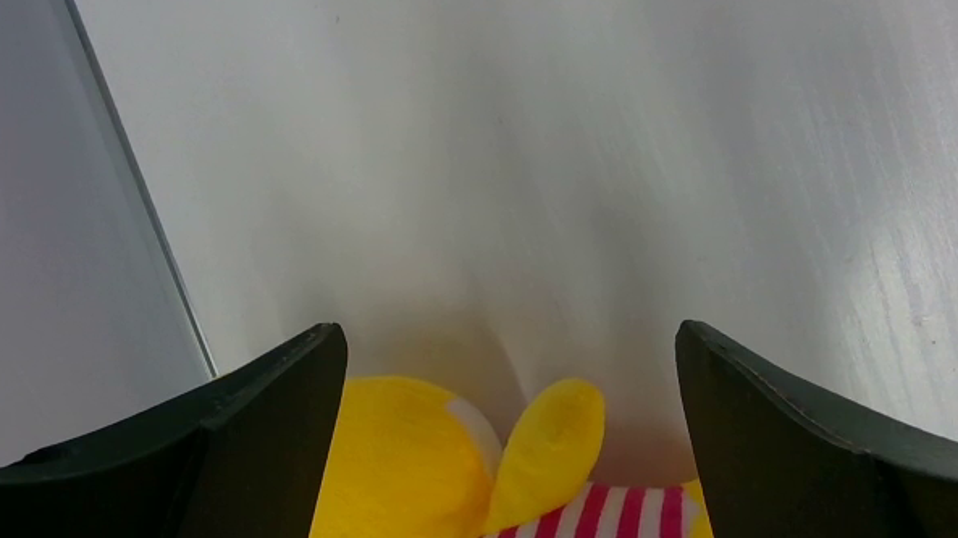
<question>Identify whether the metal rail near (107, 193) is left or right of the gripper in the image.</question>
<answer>left</answer>
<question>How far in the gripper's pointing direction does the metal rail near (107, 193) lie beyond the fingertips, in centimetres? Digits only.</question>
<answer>17.4</answer>
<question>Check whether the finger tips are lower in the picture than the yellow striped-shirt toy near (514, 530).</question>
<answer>no</answer>
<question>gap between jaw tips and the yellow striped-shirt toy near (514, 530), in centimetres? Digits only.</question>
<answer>6.6</answer>
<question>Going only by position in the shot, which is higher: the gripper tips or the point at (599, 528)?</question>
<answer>the gripper tips</answer>
